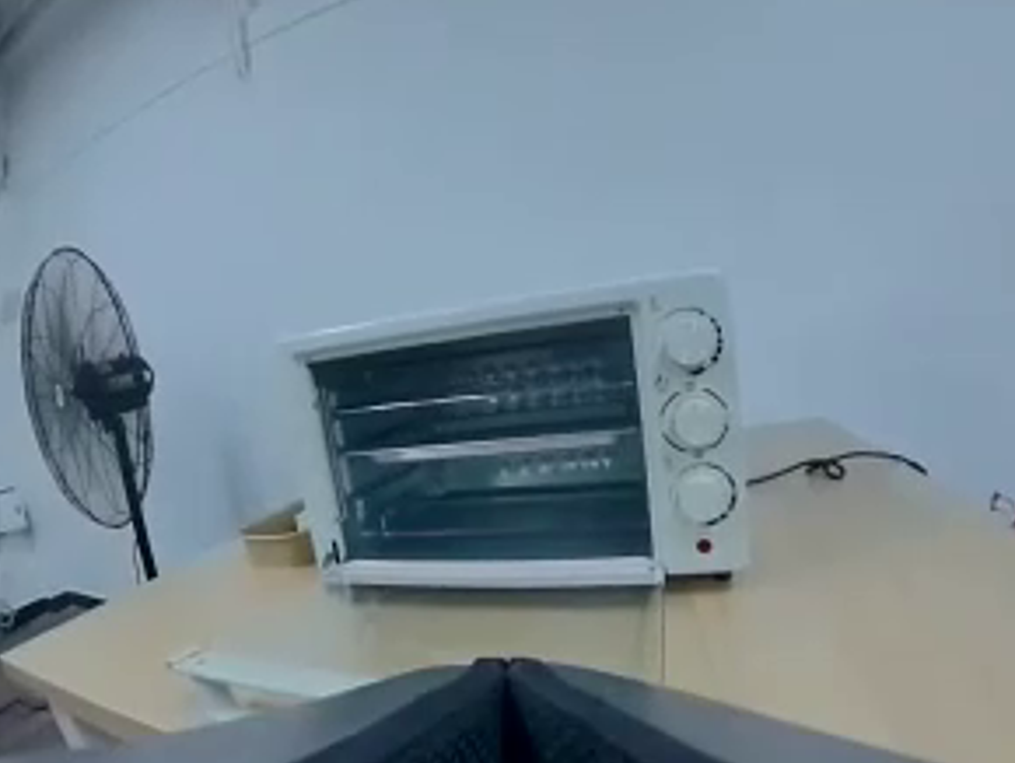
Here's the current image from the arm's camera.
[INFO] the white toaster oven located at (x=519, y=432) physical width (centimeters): 24.9
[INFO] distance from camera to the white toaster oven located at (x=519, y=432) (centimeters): 48.7
